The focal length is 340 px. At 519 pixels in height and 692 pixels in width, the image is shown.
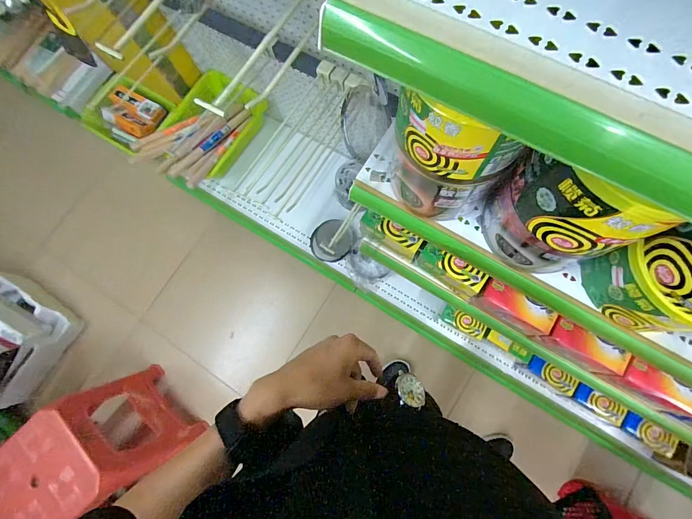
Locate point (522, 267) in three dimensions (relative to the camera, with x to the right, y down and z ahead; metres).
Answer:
(0.219, 0.010, 0.424)

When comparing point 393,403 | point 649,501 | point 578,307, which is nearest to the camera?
point 393,403

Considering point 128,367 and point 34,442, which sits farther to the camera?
point 128,367

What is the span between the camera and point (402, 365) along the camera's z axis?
1.22 m

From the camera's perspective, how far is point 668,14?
0.20m

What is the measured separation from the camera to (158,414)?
43.61 inches

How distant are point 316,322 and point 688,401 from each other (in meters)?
1.02

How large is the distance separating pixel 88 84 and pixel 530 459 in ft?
7.59

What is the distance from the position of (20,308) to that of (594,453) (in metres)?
2.15

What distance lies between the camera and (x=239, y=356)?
1.37 m

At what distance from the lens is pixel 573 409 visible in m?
1.07

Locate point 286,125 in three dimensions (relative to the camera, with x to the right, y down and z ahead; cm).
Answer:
(-22.6, -51.4, 130.7)

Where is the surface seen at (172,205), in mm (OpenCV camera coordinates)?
(-741, -232, 1457)

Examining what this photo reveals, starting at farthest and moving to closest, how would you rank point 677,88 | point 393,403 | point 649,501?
point 649,501 → point 393,403 → point 677,88

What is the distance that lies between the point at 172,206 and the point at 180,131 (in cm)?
35.0

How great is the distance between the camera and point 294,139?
4.289 ft

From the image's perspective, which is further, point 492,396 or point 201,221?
point 201,221

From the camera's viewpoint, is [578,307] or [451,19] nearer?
[451,19]

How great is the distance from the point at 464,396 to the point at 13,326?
1.55 meters

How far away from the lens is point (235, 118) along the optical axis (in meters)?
1.32

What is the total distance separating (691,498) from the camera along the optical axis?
1044 millimetres

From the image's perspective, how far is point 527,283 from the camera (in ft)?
1.46

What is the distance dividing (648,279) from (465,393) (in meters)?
1.03
